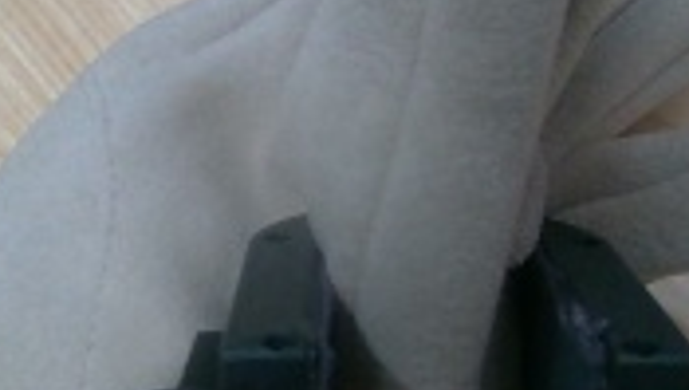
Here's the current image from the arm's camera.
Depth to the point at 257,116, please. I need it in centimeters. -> 13.3
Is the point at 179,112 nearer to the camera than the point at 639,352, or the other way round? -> point at 639,352
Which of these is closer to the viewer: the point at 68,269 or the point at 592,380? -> point at 592,380
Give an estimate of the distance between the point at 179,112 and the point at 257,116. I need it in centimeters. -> 1.4
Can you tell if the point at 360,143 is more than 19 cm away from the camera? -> nope
